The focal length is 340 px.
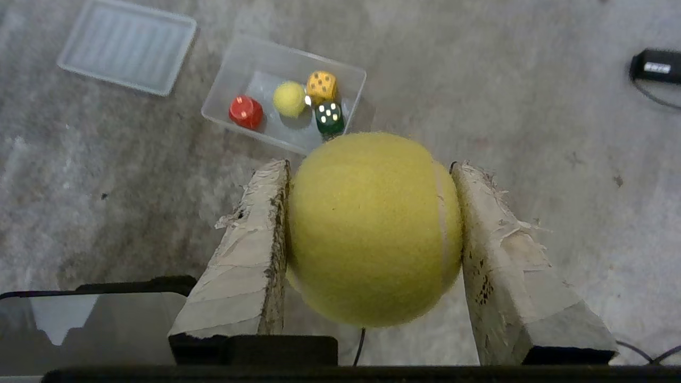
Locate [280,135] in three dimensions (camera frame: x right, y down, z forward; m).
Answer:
(-0.124, -0.121, 0.695)

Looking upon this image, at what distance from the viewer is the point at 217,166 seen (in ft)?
2.274

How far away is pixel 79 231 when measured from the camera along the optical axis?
69.2cm

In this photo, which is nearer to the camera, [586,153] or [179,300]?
[179,300]

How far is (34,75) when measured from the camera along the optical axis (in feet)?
2.489

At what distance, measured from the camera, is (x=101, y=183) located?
70.5 cm

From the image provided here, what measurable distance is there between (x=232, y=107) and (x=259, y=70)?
12.6 centimetres

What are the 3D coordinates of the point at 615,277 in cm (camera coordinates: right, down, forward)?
(49.7, 14.9, 61.6)

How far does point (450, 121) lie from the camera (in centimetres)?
67.5

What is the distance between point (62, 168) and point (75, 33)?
316 millimetres

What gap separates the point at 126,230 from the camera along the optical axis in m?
0.685

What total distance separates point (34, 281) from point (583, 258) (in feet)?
3.477

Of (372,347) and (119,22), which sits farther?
(119,22)

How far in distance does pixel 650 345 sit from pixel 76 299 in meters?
0.896

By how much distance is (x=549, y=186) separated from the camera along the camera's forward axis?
64.1 centimetres

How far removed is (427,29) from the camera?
0.712 metres

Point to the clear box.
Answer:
(297, 55)

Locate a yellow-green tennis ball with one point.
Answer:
(372,229)

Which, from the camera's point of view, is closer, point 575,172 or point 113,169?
point 575,172
